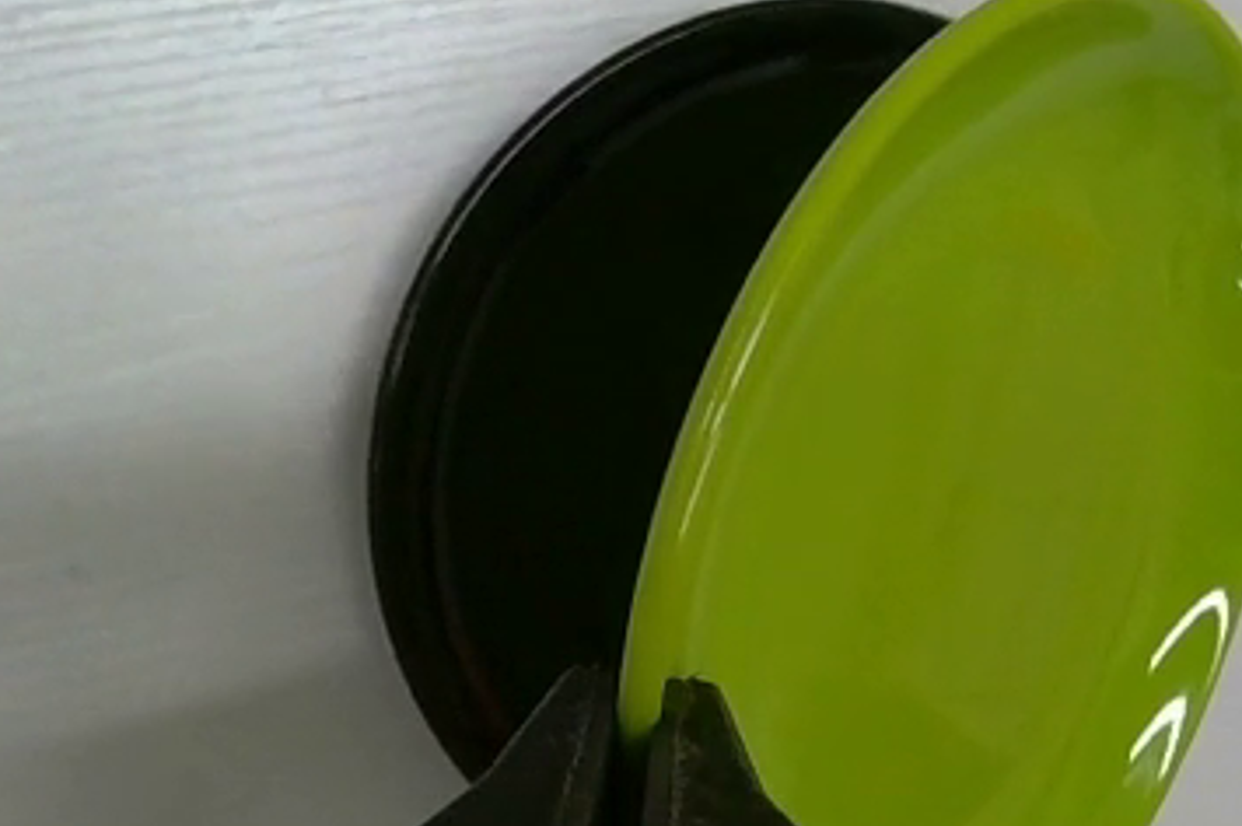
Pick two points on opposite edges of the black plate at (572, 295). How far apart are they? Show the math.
Actual size: about 11.2 cm
Edge pixels: (409, 679), (752, 5)
Size in the image = sqrt((752 - 409)^2 + (679 - 5)^2) = 756 px
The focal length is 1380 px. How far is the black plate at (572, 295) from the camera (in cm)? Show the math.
Distance = focal length * actual size / size in the image = 1380 * 11.2 / 756 = 20.4 cm
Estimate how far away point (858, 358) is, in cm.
16.6
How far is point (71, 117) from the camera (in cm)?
18.6
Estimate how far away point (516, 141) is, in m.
0.195
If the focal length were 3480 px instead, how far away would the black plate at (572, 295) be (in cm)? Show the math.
Distance = focal length * actual size / size in the image = 3480 * 11.2 / 756 = 51.6 cm
